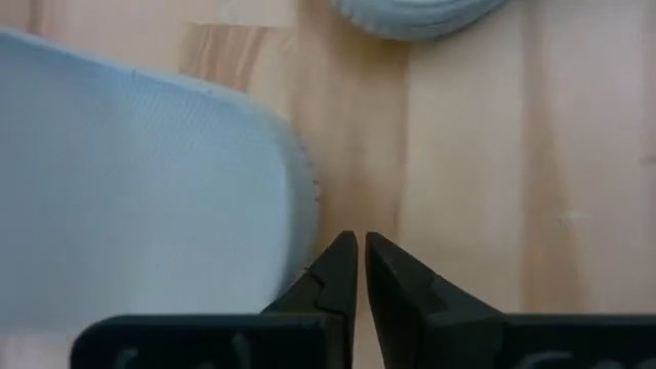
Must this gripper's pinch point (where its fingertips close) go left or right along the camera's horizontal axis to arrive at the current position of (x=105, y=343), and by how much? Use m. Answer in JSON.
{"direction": "left", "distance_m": 0.034}

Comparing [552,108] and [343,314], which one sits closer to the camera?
[343,314]

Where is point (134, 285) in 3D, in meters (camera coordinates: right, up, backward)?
(-0.090, -0.045, -0.152)

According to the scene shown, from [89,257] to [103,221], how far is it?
0.058 feet

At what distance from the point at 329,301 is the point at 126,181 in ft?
0.435

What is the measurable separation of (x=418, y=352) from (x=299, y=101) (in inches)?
4.98

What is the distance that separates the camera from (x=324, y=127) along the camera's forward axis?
16.1 cm

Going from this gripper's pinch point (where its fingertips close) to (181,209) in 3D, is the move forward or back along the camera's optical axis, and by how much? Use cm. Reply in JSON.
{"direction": "forward", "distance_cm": 4.2}

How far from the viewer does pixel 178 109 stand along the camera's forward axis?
0.151 meters

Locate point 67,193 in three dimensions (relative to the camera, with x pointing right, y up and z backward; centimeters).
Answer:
(-12.1, -0.2, -15.1)

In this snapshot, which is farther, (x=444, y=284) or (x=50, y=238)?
(x=50, y=238)

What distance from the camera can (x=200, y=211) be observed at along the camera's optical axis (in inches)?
5.94

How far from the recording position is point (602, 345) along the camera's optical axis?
0.116ft

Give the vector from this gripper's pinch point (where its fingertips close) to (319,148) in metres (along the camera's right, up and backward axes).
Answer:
(-0.016, 0.038, -0.052)

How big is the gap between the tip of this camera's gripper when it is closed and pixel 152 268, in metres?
0.103

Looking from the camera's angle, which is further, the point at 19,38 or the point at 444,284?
the point at 19,38

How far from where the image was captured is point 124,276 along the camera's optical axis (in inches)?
5.98

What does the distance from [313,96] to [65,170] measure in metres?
0.119

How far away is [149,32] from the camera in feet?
0.494

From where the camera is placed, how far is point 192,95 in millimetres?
151

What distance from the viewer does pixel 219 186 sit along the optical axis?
151mm

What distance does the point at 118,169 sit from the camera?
15.2 cm

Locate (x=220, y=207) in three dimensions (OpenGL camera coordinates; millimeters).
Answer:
(-50, -9, -151)

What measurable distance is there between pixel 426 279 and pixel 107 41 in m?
0.169

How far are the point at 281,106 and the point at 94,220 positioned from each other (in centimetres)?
10.2
